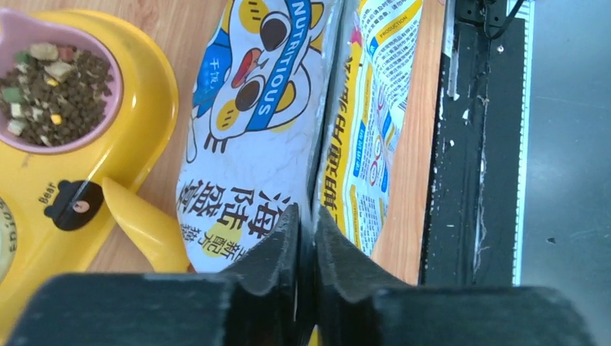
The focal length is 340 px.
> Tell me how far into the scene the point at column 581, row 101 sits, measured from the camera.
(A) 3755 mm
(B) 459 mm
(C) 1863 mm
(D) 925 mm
B
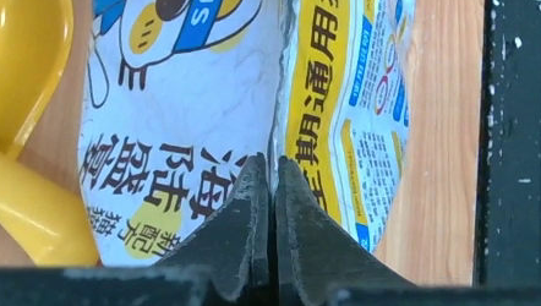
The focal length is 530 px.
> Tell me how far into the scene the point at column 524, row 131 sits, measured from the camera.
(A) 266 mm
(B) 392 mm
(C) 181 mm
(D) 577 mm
B
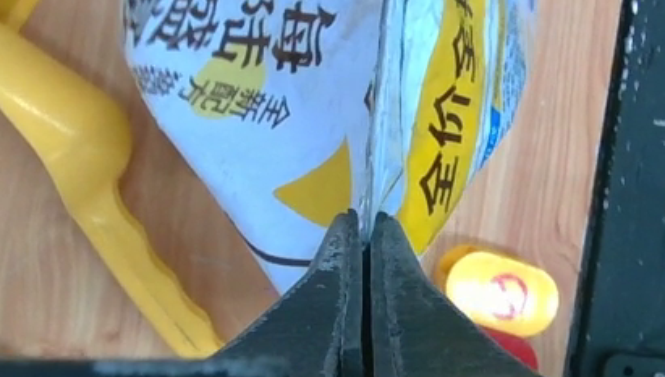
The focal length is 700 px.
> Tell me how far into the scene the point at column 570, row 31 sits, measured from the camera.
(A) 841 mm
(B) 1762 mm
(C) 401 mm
C
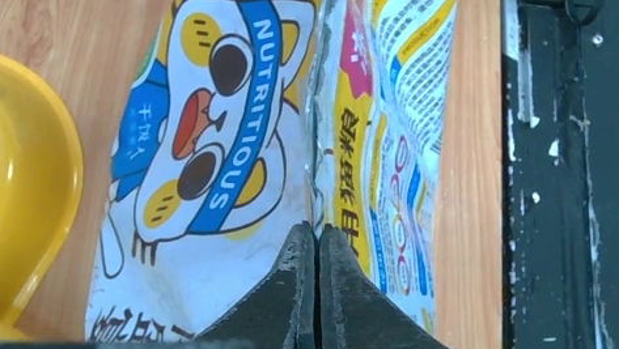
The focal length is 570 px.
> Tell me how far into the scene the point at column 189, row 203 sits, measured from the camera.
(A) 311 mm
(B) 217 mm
B
